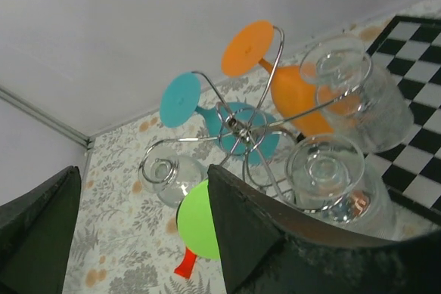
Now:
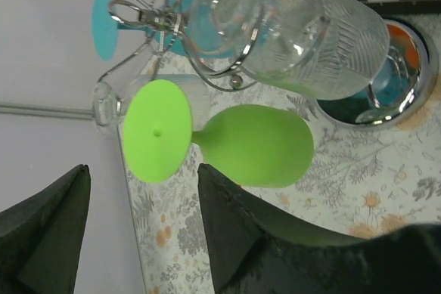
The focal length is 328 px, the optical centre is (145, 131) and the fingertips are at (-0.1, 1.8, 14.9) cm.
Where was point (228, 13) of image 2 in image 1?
[322, 173]
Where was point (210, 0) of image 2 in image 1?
[309, 154]
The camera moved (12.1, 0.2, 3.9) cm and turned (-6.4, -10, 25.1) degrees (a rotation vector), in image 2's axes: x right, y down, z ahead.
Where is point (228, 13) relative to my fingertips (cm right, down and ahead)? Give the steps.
Same point in image 1: (322, 173)
Lens distortion: small
Without the rotation = (322, 173) rotated by (6.4, 10, -25.1) degrees = (397, 38)
Disparity in x = 397 − 228 = 169 px
Pixels from centre = 397 − 145 = 252 px
Depth = (focal length × move right − pixels from centre × move ahead) / disparity = (328 × 12.1 − 252 × 3.9) / 169 = (3968.8 − 982.8) / 169 = 2986 / 169 = 17.7 cm
Right of the camera = (x − centre x) × depth / focal length = (228 − 145) × 17.7 / 328 = 4.5 cm
Down from the camera = (y − centre y) × depth / focal length = (13 − 131) × 17.7 / 328 = -6.4 cm
From the fingertips = (right, down, depth) − fingertips = (4.5, -6.4, 17.7) − (-0.1, 1.8, 14.9) = (4.6, -8.2, 2.8) cm
Between the fingers? no
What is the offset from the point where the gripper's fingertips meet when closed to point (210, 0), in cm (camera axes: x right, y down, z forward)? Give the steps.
Same point in image 1: (309, 154)
Lens distortion: small
Without the rotation = (309, 154) rotated by (6.4, 10, -25.1) degrees = (374, 25)
Disparity in x = 374 − 210 = 164 px
Pixels from centre = 374 − 145 = 229 px
Depth = (focal length × move right − pixels from centre × move ahead) / disparity = (328 × 12.1 − 229 × 3.9) / 164 = (3968.8 − 893.1) / 164 = 3075.7 / 164 = 18.8 cm
Right of the camera = (x − centre x) × depth / focal length = (210 − 145) × 18.8 / 328 = 3.7 cm
Down from the camera = (y − centre y) × depth / focal length = (0 − 131) × 18.8 / 328 = -7.5 cm
From the fingertips = (right, down, depth) − fingertips = (3.7, -7.5, 18.8) − (-0.1, 1.8, 14.9) = (3.8, -9.3, 3.9) cm
Between the fingers? no
